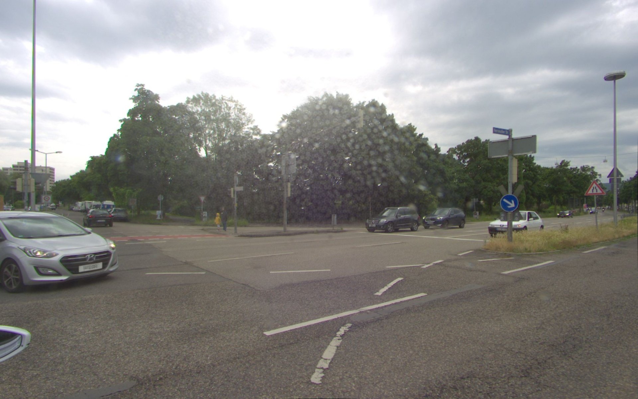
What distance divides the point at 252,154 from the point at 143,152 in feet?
36.2

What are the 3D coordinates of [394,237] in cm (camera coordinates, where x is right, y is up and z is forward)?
(414, -170, 1806)

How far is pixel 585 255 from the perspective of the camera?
10734 millimetres

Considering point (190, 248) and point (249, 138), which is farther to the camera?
point (249, 138)

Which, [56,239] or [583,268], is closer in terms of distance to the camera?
[56,239]

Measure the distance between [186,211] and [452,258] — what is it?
52.2m

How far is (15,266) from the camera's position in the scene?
6.10 meters

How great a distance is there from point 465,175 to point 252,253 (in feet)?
160

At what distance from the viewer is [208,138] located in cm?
3922

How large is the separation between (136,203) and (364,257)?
1670 inches

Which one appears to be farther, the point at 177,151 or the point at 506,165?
the point at 506,165

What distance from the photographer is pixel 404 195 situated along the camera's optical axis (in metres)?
44.0

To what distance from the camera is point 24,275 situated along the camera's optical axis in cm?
585

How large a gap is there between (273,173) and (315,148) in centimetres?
576

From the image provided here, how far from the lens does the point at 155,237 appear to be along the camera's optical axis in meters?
16.9

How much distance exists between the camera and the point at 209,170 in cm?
3540

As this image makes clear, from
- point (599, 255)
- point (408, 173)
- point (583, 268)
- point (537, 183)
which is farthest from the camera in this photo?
point (537, 183)

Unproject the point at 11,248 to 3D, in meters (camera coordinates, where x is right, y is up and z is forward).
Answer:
(-5.64, -0.76, 5.97)

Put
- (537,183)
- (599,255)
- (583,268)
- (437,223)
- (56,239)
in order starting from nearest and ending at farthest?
(56,239) → (583,268) → (599,255) → (437,223) → (537,183)

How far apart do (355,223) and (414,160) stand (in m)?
11.6

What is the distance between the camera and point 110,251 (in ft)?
22.9

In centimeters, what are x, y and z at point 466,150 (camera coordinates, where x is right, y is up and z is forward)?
(2394, 861, 5330)

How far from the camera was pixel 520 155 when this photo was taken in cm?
1138
